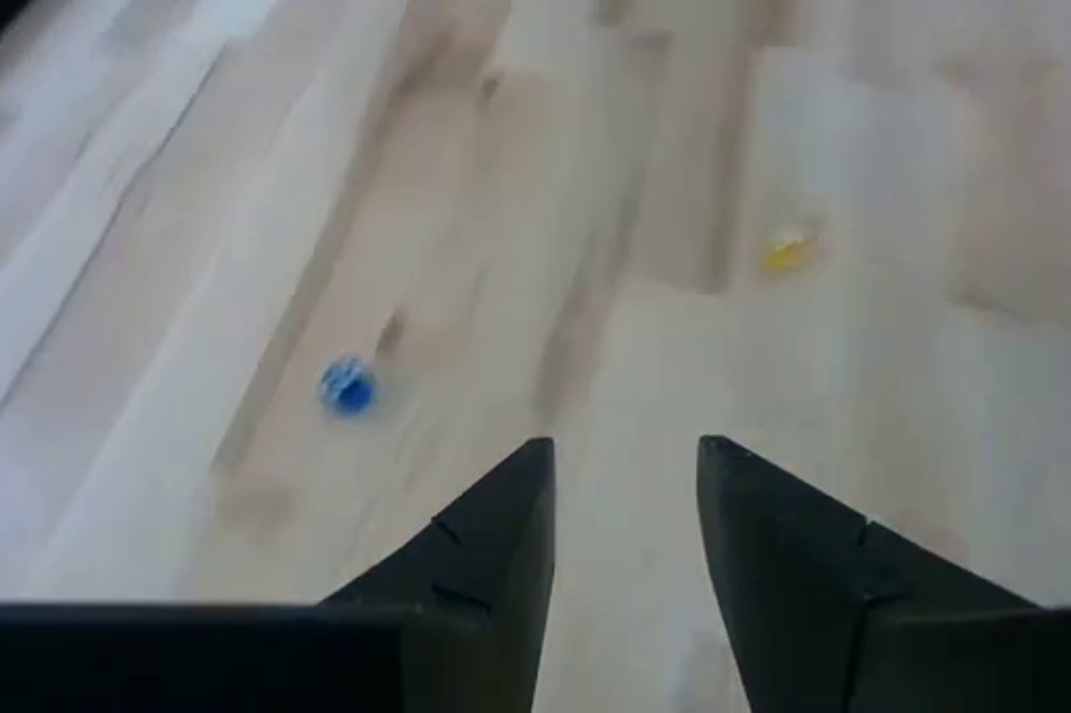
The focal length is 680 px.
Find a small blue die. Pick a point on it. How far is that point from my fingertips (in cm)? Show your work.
Where the fingertips would meet: at (631, 461), depth ~ 11.0 cm
Small blue die: at (346, 379), depth ~ 25.3 cm
Ahead = object depth - fingertip depth = 25.3 - 11.0 = 14.3 cm
Right of the fingertips ~ -9.3 cm
Down from the fingertips ~ -0.5 cm
Straight-line distance = sqrt(ahead**2 + right**2 + down**2) = sqrt(14.3**2 + (-9.3)**2 + (-0.5)**2) = 17.1 cm
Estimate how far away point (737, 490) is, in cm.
8.6
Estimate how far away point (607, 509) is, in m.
0.23
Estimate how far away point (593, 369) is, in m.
0.26
